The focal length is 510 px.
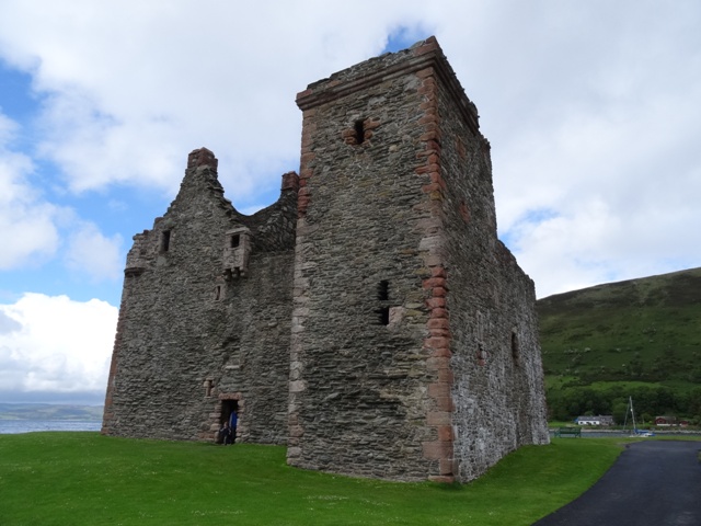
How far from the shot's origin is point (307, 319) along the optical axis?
600 inches

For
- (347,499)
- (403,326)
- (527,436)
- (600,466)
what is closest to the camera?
(347,499)

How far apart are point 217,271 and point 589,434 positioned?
132 feet

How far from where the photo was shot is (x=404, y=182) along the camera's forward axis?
14.7 meters

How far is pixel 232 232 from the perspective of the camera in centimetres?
2172

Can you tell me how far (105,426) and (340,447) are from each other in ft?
48.9

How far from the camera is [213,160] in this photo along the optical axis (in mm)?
24781

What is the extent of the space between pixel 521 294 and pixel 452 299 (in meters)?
11.0

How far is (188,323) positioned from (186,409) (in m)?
3.55

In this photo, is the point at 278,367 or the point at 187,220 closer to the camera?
the point at 278,367

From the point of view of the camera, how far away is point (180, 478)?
11.8 m

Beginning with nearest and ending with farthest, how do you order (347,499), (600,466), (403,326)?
(347,499) < (403,326) < (600,466)

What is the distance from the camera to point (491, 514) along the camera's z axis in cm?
946

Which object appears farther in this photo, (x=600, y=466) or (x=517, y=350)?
(x=517, y=350)

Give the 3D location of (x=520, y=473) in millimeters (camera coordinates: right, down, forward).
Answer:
(5058, 6262, 15195)

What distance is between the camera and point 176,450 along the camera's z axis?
51.7ft

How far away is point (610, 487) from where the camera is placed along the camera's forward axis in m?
13.7

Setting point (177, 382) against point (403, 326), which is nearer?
point (403, 326)

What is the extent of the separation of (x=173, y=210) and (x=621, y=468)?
21404mm

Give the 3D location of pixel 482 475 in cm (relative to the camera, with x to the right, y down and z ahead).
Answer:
(369, 593, 1430)

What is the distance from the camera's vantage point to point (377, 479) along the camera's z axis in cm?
1277

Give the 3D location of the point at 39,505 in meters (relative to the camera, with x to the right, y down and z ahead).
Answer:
(-5.95, 4.65, 9.80)

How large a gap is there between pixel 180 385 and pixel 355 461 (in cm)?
1092
